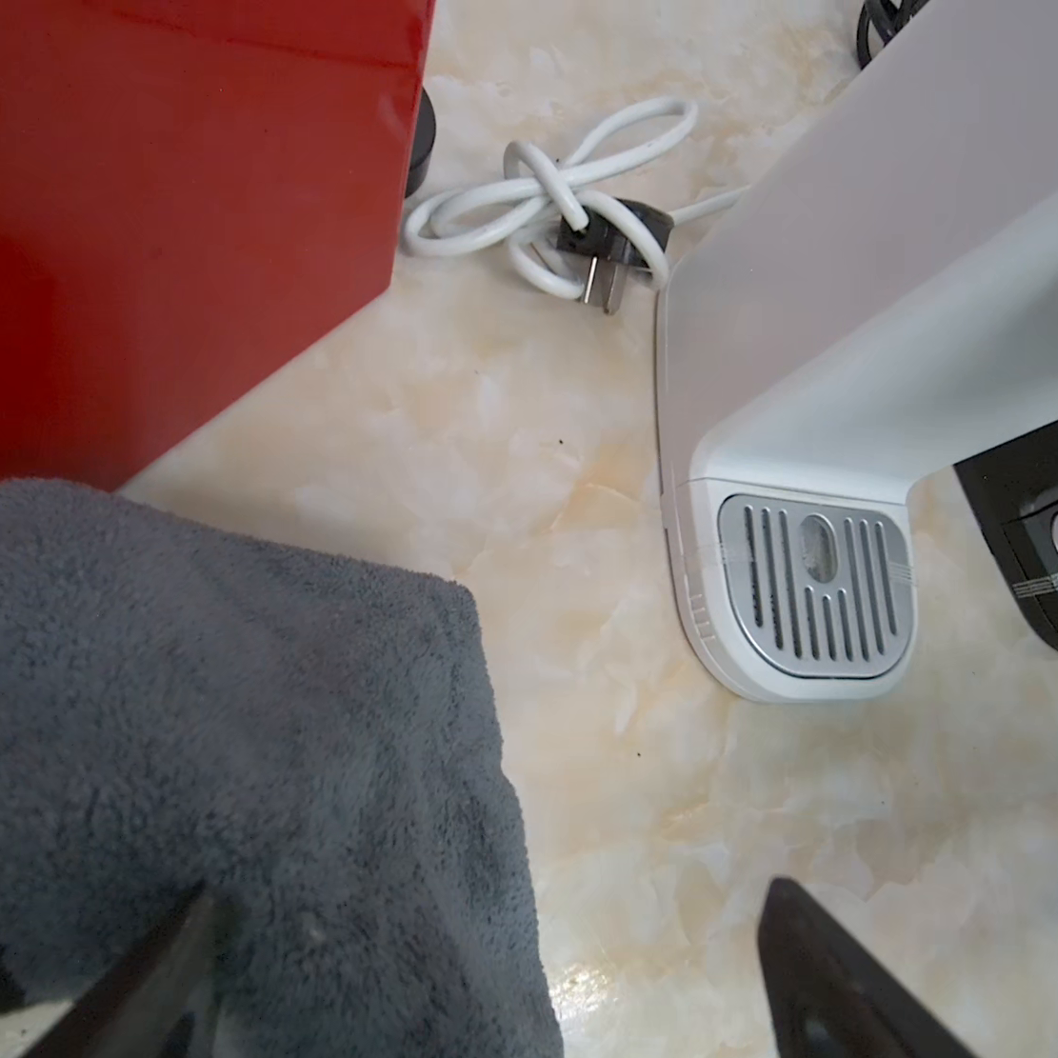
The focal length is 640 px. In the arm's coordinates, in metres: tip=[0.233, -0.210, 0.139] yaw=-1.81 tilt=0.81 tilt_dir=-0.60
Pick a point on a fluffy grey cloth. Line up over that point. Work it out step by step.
Fluffy grey cloth: pixel (111, 775)
Going straight down, the gripper lands at: (363, 826)
Gap right in the image ~ -0.055 m
Gap up in the image ~ 0.020 m
Image right, in the arm's axes = (cos(yaw), sin(yaw)) = (cos(-1.81), sin(-1.81)) = (-0.237, -0.972)
Image up, in the arm's axes = (-sin(yaw), cos(yaw)) = (0.972, -0.237)
Move = gap right * image right + gap up * image up = -0.055 * (-0.237, -0.972) + 0.020 * (0.972, -0.237) = (0.032, 0.049) m
New position = tip + move = (0.233, -0.210) + (0.032, 0.049) = (0.265, -0.161) m
Length of the move = sqrt(0.032**2 + 0.049**2) = 0.059 m
Already lined up (within 0.02 m)? 0.059 >= 0.02, so no
